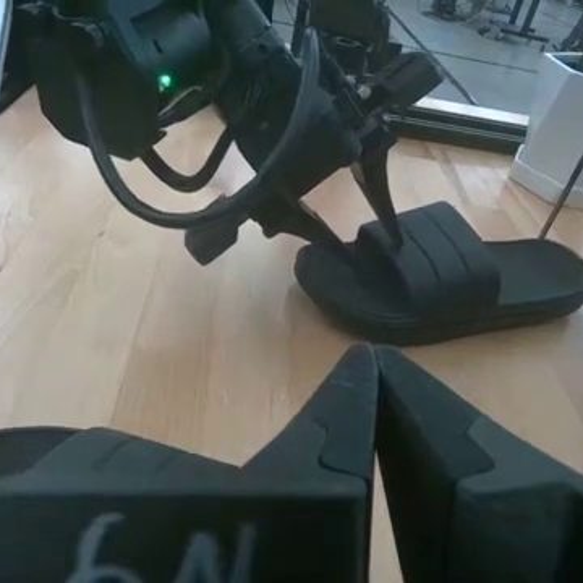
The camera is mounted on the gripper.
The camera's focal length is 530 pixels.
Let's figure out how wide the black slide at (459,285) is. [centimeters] Around 9.9 cm, I'd say.
